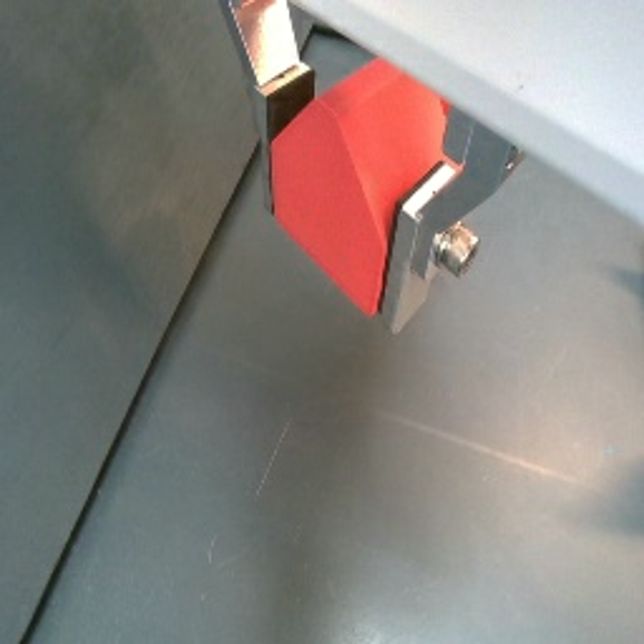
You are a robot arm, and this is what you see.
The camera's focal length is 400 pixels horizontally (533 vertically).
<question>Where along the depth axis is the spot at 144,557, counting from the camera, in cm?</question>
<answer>Roughly 15.8 centimeters.</answer>
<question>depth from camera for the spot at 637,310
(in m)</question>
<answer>Somewhere near 0.220 meters.</answer>
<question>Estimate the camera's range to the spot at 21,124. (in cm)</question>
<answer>The camera is 16.0 centimeters from the spot at 21,124.</answer>
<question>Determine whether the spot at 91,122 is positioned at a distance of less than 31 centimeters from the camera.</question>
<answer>yes</answer>
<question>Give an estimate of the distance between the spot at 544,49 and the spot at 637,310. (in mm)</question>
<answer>Looks like 217 millimeters.</answer>
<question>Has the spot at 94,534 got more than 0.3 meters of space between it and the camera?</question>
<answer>no</answer>
